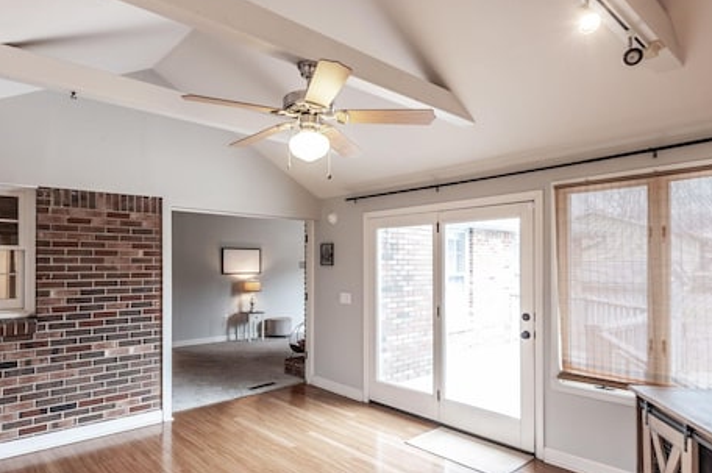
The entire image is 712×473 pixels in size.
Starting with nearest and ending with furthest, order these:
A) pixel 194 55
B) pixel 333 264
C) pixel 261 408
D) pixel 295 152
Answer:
1. pixel 295 152
2. pixel 194 55
3. pixel 261 408
4. pixel 333 264

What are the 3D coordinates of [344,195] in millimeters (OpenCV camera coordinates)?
(-156, -459, 5164)

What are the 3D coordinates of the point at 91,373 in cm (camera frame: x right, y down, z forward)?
(-234, 121, 364)

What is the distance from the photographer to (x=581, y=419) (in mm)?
3257

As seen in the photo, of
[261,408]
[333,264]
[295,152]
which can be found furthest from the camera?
[333,264]

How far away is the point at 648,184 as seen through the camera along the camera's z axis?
3.10 metres

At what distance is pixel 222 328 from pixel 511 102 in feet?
23.2

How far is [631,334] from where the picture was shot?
3.10 metres

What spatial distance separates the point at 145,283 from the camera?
159 inches

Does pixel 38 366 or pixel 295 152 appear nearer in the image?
pixel 295 152

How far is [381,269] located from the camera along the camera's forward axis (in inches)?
188

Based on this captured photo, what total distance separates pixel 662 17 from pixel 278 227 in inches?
313

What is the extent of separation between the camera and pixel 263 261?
9.22m

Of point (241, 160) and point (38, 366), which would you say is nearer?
point (38, 366)

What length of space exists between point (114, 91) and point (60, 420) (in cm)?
273

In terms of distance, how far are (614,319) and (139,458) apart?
3.66 meters

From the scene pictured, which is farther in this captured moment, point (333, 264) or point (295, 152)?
point (333, 264)

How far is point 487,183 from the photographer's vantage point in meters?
3.93

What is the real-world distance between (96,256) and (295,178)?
7.67 ft

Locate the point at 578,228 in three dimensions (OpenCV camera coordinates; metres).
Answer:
(1.61, -0.05, 3.39)

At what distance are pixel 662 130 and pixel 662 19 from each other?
3.15 feet

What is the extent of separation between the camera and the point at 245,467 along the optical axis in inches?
123

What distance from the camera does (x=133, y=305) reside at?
3.93 meters
